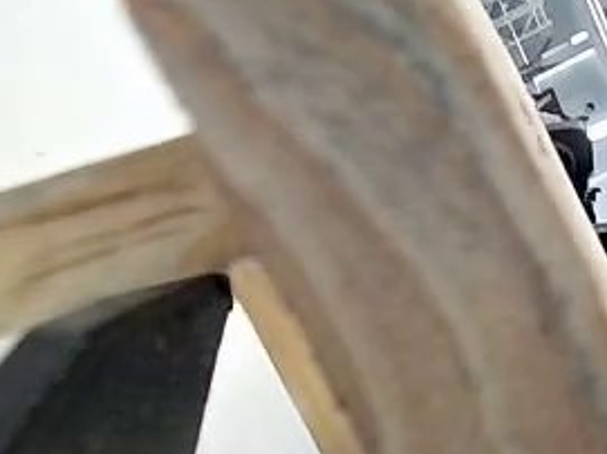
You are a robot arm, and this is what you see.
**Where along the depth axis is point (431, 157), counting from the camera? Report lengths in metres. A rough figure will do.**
Roughly 0.07 m.

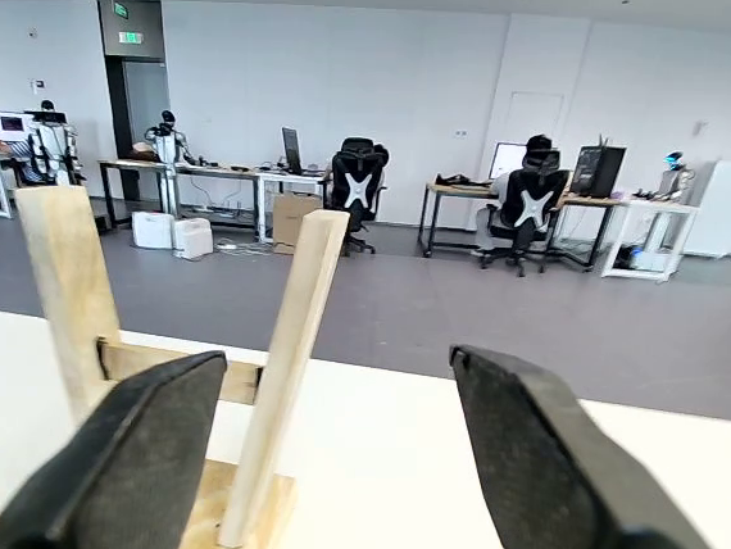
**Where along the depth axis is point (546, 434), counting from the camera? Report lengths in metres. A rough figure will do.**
Roughly 0.06 m.

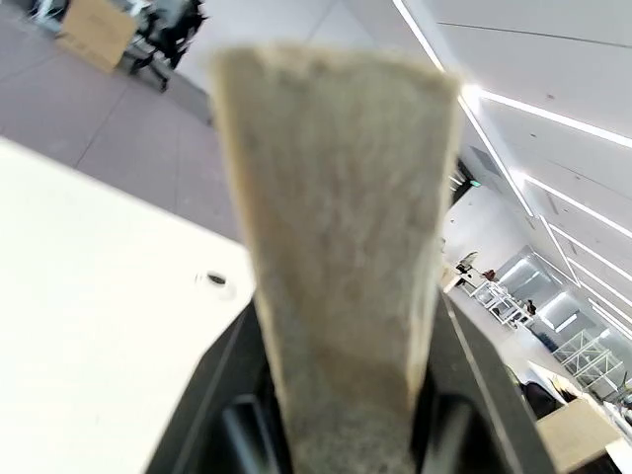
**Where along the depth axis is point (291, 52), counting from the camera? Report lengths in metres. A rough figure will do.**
Roughly 0.04 m.

